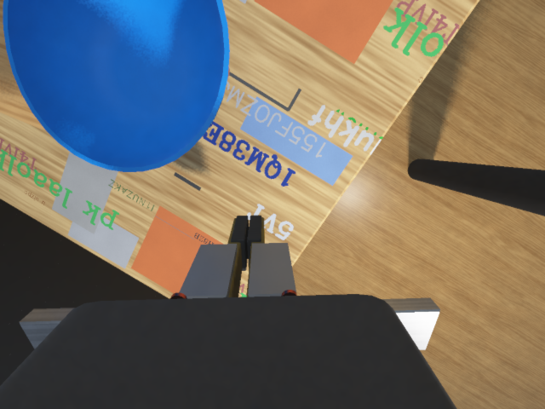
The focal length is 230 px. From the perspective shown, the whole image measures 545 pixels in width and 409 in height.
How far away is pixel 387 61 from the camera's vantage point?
0.154 metres

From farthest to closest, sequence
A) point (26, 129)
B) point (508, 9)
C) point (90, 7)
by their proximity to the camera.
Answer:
1. point (508, 9)
2. point (26, 129)
3. point (90, 7)

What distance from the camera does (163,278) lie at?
215 millimetres

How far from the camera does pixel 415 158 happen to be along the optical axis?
0.975 meters

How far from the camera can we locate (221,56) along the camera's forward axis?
0.141 metres

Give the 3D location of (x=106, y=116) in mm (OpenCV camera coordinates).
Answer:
(-123, -66, 173)

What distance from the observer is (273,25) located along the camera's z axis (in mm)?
157

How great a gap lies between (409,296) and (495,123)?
32.14 inches

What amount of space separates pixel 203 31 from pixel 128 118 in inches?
3.29

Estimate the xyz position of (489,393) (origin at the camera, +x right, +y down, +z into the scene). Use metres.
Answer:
(1.117, 0.972, 1.197)

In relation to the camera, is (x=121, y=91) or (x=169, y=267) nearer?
(x=121, y=91)

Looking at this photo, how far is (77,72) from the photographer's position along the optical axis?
0.542 ft

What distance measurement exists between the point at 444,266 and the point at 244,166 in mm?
1245

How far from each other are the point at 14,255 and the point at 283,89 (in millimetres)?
610

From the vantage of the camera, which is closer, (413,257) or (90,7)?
(90,7)

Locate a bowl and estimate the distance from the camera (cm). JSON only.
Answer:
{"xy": [120, 74], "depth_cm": 17.1}

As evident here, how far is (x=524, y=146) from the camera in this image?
91.8cm

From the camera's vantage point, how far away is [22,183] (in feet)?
0.687
